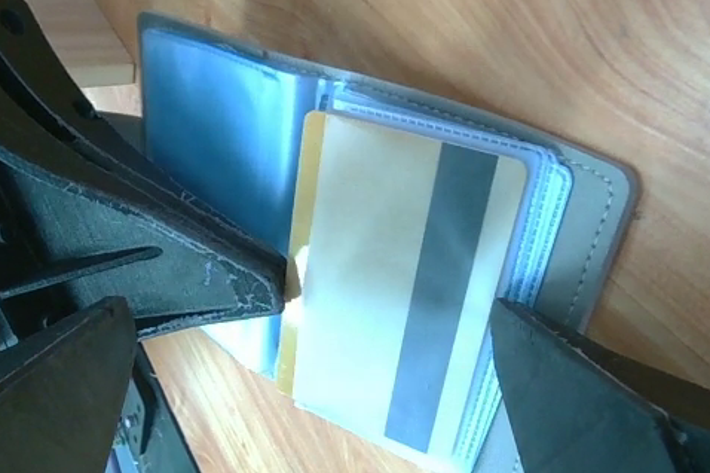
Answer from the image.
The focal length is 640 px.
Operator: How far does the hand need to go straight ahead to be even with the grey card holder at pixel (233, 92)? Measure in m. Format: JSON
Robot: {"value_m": 0.057}
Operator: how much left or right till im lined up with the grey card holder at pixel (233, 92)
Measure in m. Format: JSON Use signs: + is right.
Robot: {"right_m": -0.018}
